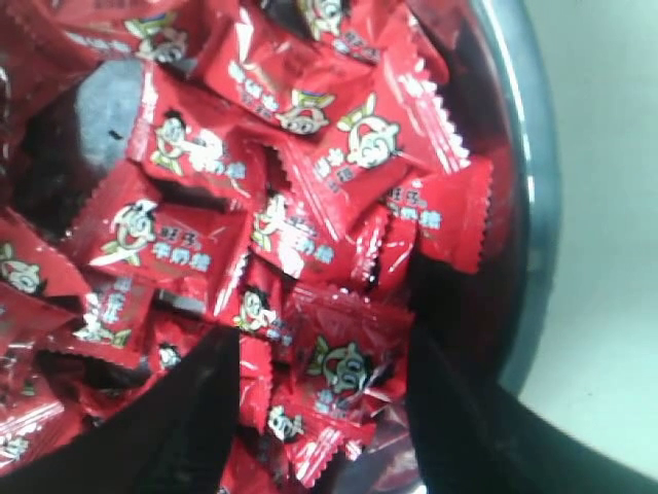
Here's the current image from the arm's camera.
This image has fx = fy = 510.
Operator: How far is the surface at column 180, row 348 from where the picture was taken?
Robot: Depth: 14.6 cm.
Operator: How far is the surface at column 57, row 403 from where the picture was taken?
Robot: Depth: 14.9 cm.
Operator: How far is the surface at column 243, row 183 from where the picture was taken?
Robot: Depth: 12.5 cm.
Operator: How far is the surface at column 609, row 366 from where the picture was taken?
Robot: Depth: 16.2 cm.
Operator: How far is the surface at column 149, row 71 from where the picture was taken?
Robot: Depth: 12.2 cm.
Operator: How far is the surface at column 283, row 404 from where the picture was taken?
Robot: Depth: 14.4 cm.
